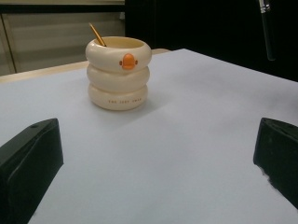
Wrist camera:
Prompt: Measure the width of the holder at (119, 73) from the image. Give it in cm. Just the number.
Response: 9.7

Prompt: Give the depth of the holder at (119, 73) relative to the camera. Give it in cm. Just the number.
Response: 28.9

